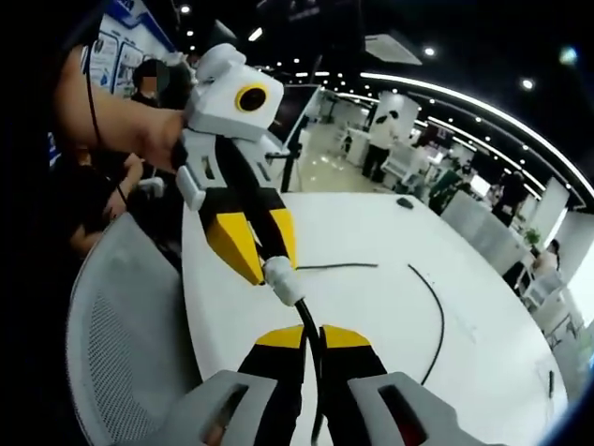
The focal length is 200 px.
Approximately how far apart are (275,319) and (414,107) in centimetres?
635.4

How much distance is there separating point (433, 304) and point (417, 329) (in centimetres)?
11.1

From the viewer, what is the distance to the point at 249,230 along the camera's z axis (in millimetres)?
122

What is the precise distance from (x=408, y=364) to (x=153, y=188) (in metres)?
1.248

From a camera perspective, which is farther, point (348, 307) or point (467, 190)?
point (467, 190)

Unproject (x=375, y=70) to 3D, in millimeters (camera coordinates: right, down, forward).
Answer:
(1957, -3991, 3726)

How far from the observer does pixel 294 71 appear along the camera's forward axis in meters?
4.417

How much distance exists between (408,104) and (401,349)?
617.8 centimetres

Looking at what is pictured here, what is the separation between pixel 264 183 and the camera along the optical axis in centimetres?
15.6

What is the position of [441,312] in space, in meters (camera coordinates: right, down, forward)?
(0.371, 0.228, 0.372)

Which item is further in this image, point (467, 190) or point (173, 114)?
point (467, 190)

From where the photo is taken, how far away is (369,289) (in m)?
0.407

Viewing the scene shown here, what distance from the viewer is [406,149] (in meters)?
2.474

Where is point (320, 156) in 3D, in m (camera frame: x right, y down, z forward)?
(0.506, -1.431, 4.108)

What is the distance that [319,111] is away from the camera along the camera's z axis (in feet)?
16.721

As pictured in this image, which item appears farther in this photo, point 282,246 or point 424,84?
point 424,84

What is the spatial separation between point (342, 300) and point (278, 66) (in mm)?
6035

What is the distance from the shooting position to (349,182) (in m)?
3.273

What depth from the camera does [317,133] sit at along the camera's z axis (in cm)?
503.1

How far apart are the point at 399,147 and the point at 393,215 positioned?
2.403m

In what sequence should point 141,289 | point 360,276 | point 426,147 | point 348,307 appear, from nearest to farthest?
point 141,289 → point 348,307 → point 360,276 → point 426,147

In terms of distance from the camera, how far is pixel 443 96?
3246 millimetres

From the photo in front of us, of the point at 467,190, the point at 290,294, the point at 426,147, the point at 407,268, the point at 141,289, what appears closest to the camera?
the point at 290,294
